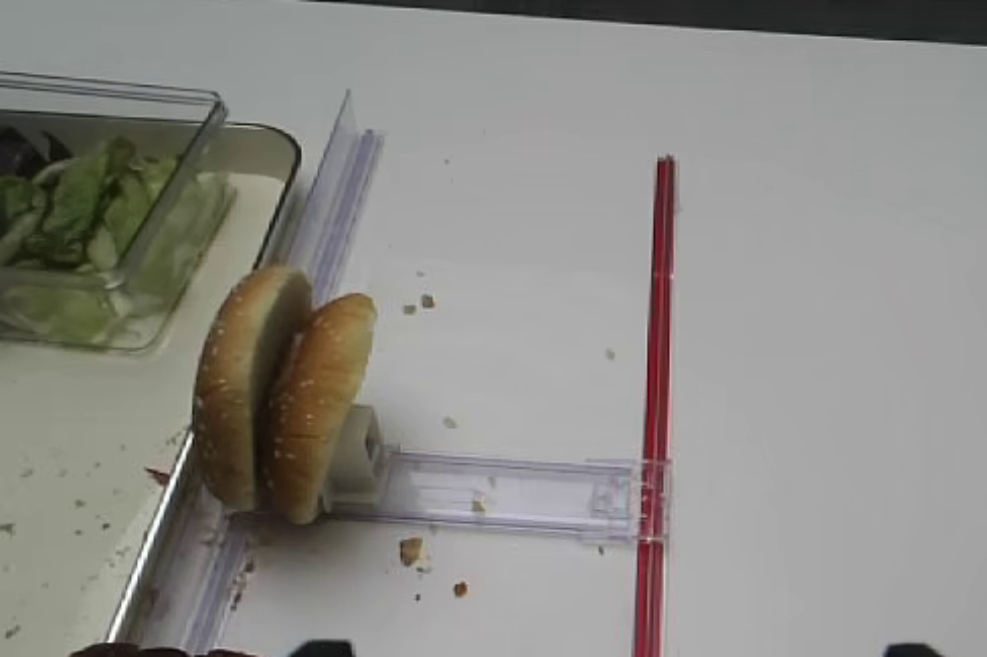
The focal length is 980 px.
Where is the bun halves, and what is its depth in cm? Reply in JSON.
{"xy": [282, 407], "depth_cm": 33.8}
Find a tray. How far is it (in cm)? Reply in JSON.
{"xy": [49, 601], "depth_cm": 37.0}
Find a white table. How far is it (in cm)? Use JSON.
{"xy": [939, 397], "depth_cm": 45.4}
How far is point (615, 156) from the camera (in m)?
0.55
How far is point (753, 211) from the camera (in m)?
0.53
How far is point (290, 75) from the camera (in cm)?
58.3
